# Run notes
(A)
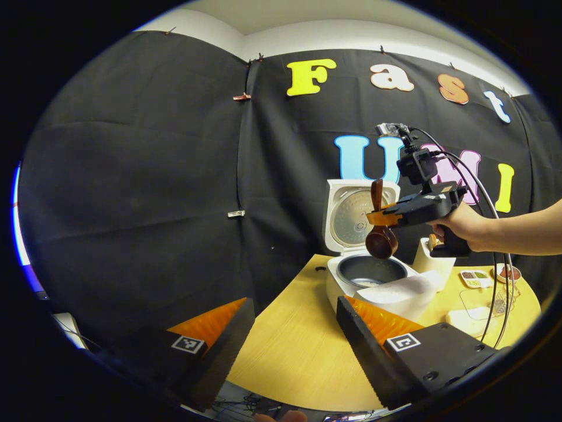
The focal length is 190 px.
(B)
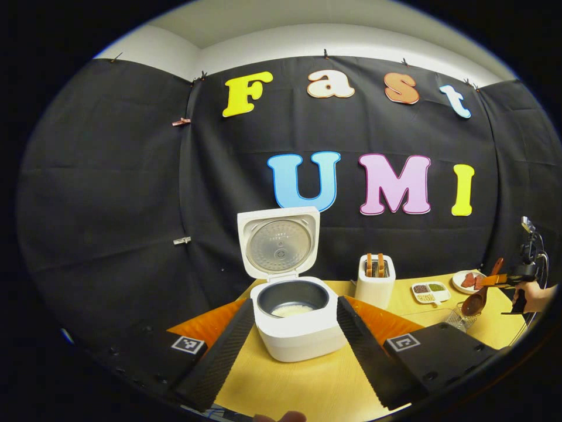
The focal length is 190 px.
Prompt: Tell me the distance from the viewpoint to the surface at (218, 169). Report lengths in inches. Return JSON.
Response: {"value_in": 35.5}

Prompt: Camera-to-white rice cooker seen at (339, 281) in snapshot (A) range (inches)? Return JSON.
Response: {"value_in": 17.3}

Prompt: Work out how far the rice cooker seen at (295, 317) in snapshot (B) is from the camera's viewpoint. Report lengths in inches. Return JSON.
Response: {"value_in": 14.0}

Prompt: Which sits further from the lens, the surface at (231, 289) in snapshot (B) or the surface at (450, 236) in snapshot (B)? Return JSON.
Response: {"value": "surface at (231, 289) in snapshot (B)"}

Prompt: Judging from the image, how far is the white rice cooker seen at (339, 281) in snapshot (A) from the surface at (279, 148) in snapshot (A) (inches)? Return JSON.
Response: {"value_in": 30.0}

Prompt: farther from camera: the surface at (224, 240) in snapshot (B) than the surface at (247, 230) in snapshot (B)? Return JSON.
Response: {"value": true}

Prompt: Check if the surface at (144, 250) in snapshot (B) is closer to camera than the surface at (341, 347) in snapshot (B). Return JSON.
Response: {"value": false}

